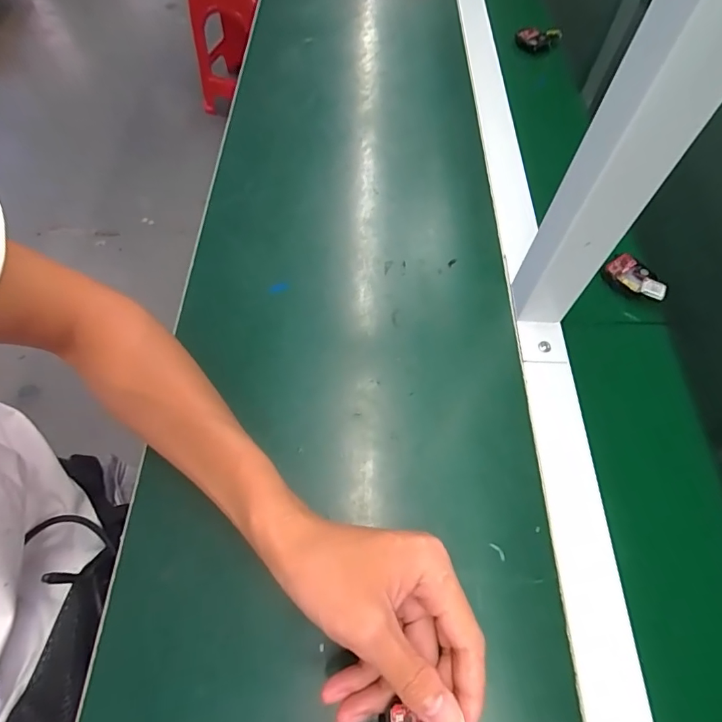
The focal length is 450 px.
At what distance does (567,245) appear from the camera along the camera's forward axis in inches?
12.28

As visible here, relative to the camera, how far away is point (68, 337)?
310mm

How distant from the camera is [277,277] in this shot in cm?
41.4

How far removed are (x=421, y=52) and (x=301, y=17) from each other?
0.200 meters

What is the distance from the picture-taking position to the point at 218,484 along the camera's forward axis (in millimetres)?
273

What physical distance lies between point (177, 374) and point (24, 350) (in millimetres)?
1118

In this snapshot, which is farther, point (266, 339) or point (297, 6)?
point (297, 6)

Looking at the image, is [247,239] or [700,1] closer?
[700,1]

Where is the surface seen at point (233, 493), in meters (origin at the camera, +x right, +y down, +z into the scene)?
(-0.075, 0.079, 0.265)

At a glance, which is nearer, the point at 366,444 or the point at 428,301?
the point at 366,444

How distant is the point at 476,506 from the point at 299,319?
0.213m

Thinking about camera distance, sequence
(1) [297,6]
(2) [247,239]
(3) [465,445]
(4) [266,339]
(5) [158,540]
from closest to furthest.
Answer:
(5) [158,540] < (3) [465,445] < (4) [266,339] < (2) [247,239] < (1) [297,6]

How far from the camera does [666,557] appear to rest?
0.337 metres

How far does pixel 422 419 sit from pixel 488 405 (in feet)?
0.180

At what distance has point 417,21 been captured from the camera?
64.3 cm

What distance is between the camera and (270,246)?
43.3 cm

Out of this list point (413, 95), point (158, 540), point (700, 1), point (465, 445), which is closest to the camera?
point (700, 1)

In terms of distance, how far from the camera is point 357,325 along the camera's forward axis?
1.306 ft

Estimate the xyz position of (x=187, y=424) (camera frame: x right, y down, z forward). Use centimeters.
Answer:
(-11.4, 4.2, 29.3)

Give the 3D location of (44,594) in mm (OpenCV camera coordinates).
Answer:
(-257, 190, 362)

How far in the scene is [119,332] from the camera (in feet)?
1.047

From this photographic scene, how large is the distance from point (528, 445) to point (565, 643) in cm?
12.9

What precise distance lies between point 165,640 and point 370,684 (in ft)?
0.434
